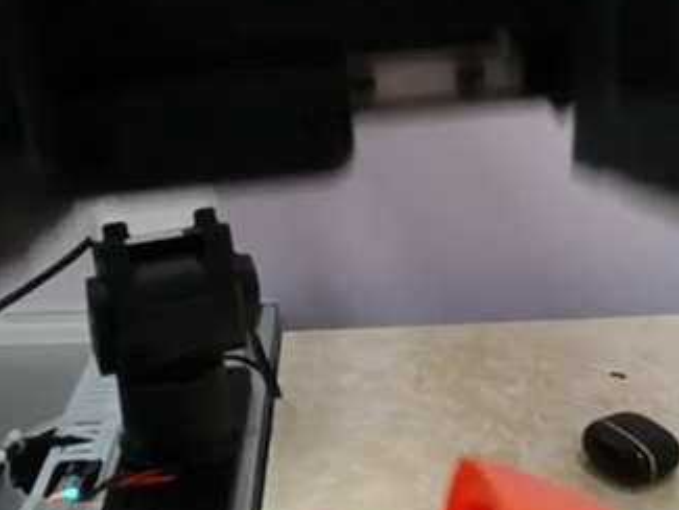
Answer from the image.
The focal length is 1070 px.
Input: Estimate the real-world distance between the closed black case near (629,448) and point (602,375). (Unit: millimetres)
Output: That's roughly 122mm.
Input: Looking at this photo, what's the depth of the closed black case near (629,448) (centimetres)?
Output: About 57.0cm.
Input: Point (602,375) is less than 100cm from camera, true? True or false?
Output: True
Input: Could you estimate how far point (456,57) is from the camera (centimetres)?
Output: Estimated at 18.2cm.
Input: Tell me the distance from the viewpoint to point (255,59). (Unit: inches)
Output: Roughly 6.8in.
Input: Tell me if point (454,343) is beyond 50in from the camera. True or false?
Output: False
